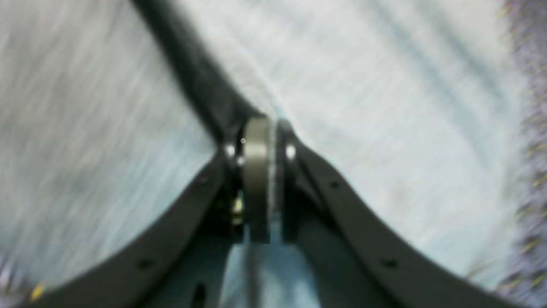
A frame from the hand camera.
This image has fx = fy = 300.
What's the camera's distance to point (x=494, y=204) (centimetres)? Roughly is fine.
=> ~25cm
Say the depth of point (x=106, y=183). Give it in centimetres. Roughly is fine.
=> ~13cm
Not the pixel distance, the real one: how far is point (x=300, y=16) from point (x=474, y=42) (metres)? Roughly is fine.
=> ~0.18m
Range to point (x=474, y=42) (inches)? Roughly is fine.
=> ~11in
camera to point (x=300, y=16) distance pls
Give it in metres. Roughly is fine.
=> ~0.20m
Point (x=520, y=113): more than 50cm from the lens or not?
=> no
